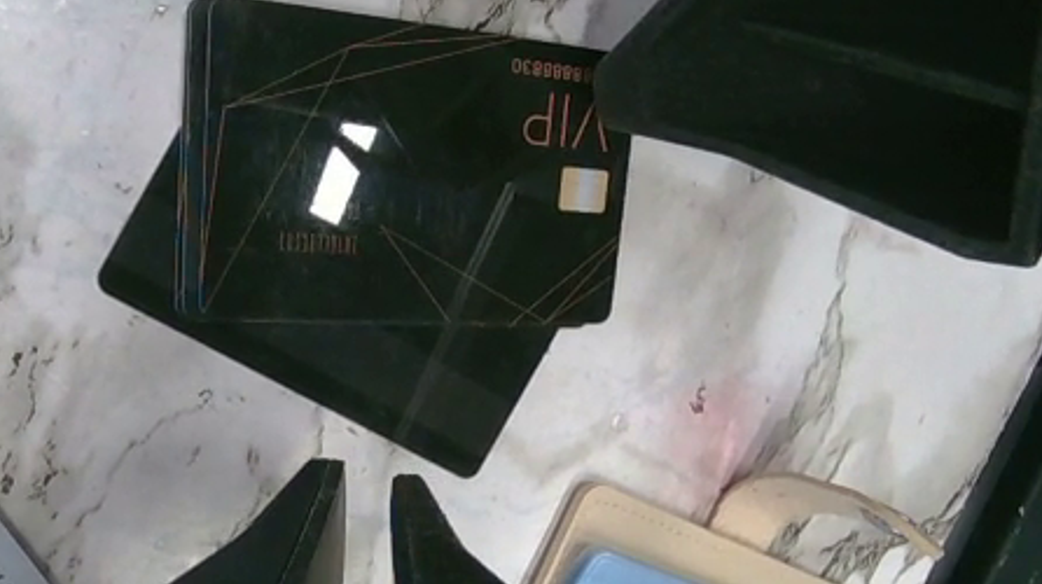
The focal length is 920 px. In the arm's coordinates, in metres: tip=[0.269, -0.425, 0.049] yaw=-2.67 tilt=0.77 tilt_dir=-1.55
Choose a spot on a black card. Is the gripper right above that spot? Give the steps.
Black card: at (388, 171)
Spot straight below the gripper: (305, 450)
Gap right in the image: about 0.016 m
Gap up in the image: about 0.053 m
Image right, in the arm's axes = (cos(yaw), sin(yaw)) = (cos(-2.67), sin(-2.67)) = (-0.891, -0.454)
Image up, in the arm's axes = (-sin(yaw), cos(yaw)) = (0.454, -0.891)
Move = gap right * image right + gap up * image up = 0.016 * (-0.891, -0.454) + 0.053 * (0.454, -0.891) = (0.010, -0.054) m
New position = tip + move = (0.269, -0.425) + (0.010, -0.054) = (0.279, -0.479) m
Distance to move = sqrt(0.010^2 + (-0.054)^2) = 0.055 m
Lined up (within 0.02 m)? 0.055 >= 0.02, so no
